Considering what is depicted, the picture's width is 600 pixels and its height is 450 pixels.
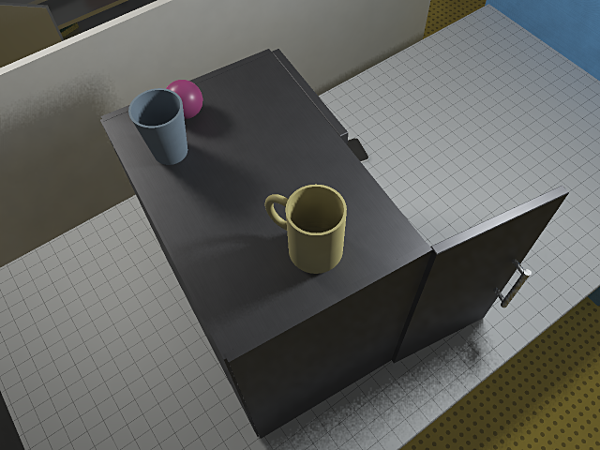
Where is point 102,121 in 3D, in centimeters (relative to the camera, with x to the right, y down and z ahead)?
(-29.6, -15.5, 82.5)

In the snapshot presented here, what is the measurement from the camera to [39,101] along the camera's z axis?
1247mm

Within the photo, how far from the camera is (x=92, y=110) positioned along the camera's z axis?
1.35 meters

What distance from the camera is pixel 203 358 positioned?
1.08m

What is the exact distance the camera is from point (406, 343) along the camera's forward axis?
0.99 m

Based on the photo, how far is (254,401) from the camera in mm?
801

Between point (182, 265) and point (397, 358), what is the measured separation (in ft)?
1.73

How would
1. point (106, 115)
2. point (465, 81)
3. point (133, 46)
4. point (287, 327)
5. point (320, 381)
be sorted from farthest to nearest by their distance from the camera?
point (465, 81) → point (133, 46) → point (320, 381) → point (106, 115) → point (287, 327)

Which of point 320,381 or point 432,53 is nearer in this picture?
point 320,381

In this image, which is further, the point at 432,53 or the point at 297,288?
the point at 432,53

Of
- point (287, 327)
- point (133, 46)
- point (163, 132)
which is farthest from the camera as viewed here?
point (133, 46)

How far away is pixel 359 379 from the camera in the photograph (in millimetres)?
1055

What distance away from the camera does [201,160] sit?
0.78 m

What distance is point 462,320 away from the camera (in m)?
1.04

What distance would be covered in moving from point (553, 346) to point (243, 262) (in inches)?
59.88

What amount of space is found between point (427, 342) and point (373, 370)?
11.8 centimetres

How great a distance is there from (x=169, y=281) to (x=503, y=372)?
3.920 feet

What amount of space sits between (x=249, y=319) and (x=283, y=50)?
44.67 inches

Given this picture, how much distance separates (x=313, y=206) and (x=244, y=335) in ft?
0.57

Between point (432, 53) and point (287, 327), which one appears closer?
point (287, 327)

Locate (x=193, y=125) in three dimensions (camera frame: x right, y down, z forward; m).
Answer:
(-0.158, -0.148, 0.818)

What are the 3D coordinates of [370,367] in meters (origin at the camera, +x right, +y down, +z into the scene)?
(0.132, 0.264, 1.025)

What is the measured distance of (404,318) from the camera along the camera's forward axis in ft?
2.90
